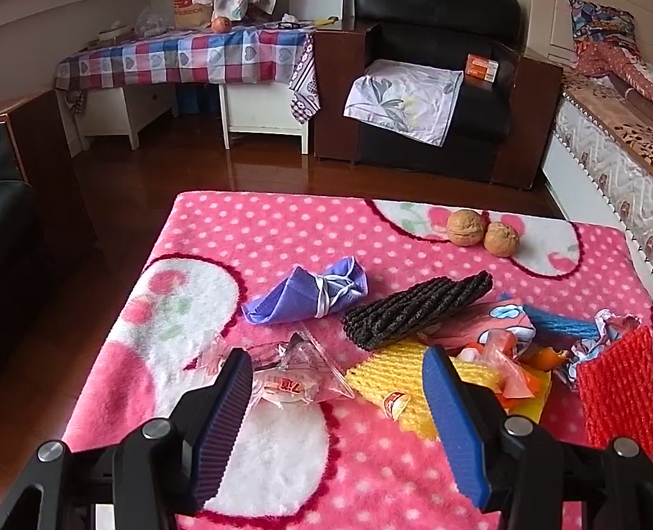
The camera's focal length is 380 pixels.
The distance from the camera to the point at <260, 381> comes out to 22.9 centimetres.
The point at <468, 3> and the point at <83, 459> are 195.8 centimetres apart.
Measured from the camera, the point at <322, 231> is 36.7 centimetres away.
Comparing the point at <511, 13> and the point at <46, 400>, the smaller distance from the camera belongs to the point at <46, 400>.
The vector from the point at <322, 394> to the point at <46, 400> has a length of 88.9 centimetres.
From the camera, the point at <468, 3> is more distant than the point at <322, 394> by 114.8 centimetres.
